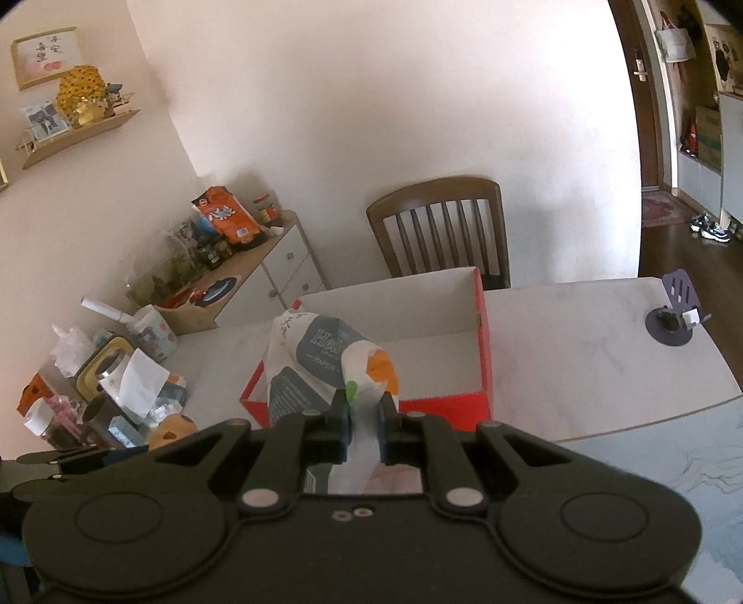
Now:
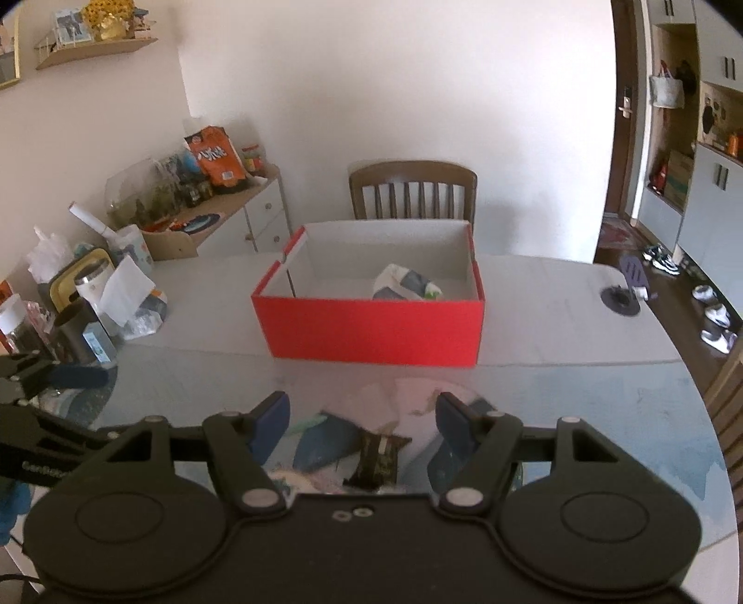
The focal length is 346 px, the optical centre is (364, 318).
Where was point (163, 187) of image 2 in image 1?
[179, 257]
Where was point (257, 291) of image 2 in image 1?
[244, 396]
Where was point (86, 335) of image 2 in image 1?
[111, 429]
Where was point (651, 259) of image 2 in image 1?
[699, 230]
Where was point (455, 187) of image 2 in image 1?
[479, 201]
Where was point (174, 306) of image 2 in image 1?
[193, 388]
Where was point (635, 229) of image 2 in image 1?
[677, 199]
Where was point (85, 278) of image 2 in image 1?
[105, 371]
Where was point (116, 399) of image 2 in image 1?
hidden
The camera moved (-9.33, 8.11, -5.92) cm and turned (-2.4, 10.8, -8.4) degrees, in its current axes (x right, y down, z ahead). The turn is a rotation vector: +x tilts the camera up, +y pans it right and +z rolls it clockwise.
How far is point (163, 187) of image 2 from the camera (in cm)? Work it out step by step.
Same point in image 1: (179, 257)
Lens distortion: too large to triangulate
Depth: about 90.2 cm
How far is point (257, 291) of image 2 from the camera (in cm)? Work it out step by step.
Same point in image 1: (244, 396)
Lens distortion: too large to triangulate
Depth: about 42.4 cm
